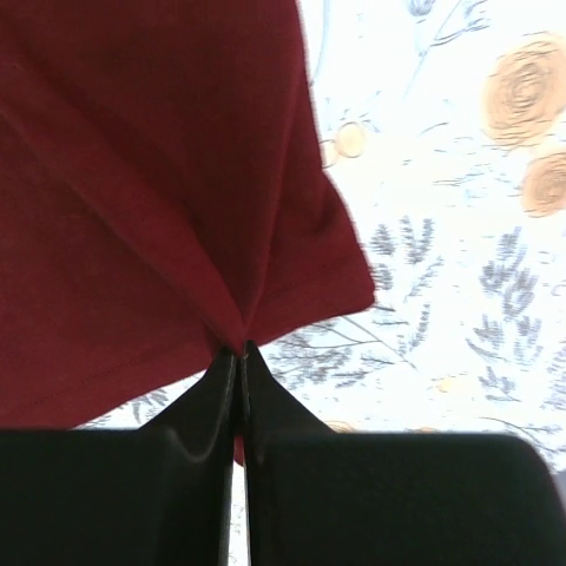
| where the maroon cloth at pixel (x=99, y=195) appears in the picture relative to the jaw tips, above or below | above |
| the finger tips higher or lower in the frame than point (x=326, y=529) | higher |
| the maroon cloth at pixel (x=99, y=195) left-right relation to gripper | left |
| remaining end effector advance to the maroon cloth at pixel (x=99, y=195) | 0.04 m |
